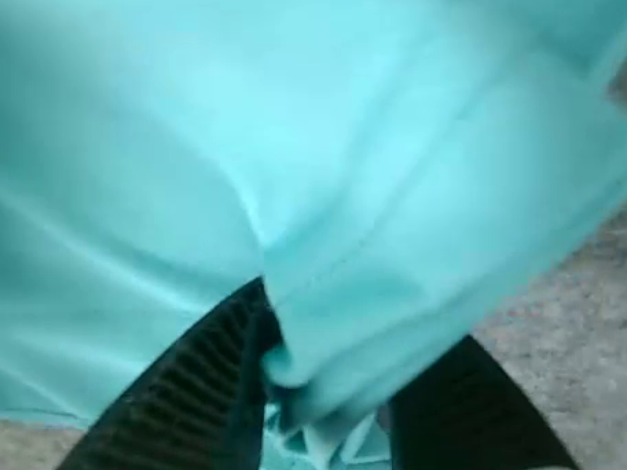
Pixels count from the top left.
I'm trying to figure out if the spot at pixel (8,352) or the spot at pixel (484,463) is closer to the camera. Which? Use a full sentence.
From the camera's viewpoint, the closer of the spot at pixel (8,352) and the spot at pixel (484,463) is the spot at pixel (484,463).
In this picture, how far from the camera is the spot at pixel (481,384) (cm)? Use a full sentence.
The distance from the camera to the spot at pixel (481,384) is 9.5 centimeters.
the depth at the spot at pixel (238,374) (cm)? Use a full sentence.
The spot at pixel (238,374) has a depth from the camera of 9.7 centimeters.
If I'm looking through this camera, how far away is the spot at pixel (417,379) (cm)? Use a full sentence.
Looking through the camera, the spot at pixel (417,379) is about 9.9 centimeters away.
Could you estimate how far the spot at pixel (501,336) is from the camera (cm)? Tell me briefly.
The spot at pixel (501,336) sits 12.2 centimeters from the camera.
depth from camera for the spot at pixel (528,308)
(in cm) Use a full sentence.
The z-distance from the camera to the spot at pixel (528,308) is 11.6 centimeters.
